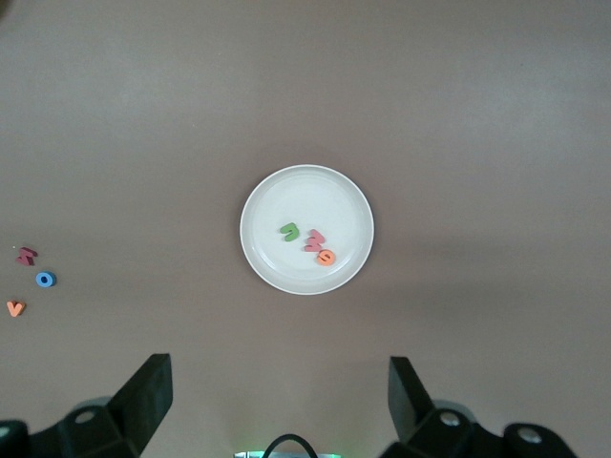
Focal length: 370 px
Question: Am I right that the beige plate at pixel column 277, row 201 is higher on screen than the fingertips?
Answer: Yes.

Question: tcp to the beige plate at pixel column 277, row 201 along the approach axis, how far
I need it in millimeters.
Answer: Around 403 millimeters.

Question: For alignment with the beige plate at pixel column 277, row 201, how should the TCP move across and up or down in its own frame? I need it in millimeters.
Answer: 31 millimeters to the left and 57 millimeters up.

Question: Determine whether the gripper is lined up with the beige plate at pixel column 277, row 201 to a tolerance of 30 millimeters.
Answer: No.

